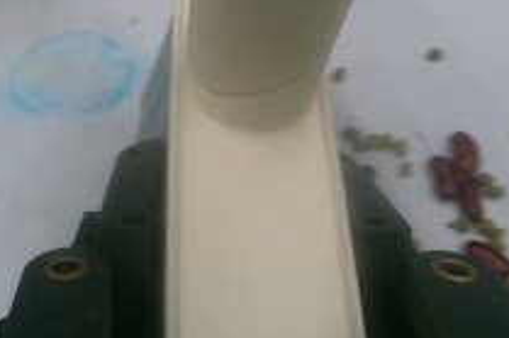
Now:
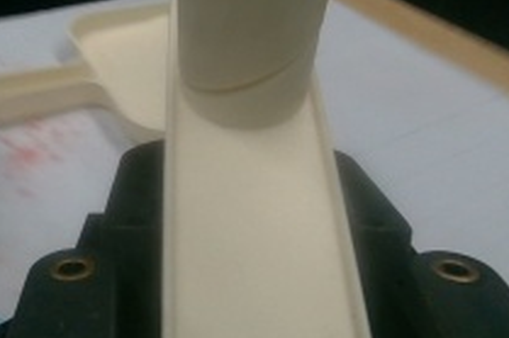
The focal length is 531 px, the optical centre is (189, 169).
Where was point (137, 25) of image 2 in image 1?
out of view
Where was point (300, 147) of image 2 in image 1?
moved
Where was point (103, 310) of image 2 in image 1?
on the gripper
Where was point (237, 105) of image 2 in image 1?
moved
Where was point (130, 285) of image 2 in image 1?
on the gripper
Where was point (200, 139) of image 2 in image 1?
moved
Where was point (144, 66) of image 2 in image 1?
out of view
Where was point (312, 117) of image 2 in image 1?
moved
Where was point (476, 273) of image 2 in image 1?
on the gripper
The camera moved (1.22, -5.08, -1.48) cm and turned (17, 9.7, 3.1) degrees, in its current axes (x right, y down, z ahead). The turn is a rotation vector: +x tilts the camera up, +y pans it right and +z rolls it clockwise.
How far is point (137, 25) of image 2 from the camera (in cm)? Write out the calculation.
Same point in image 1: out of view, so can't triangulate
Depth by eye ≈ 43.9 cm
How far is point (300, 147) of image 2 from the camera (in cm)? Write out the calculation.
Same point in image 1: it moved, so can't triangulate
Depth by eye ≈ 9.0 cm
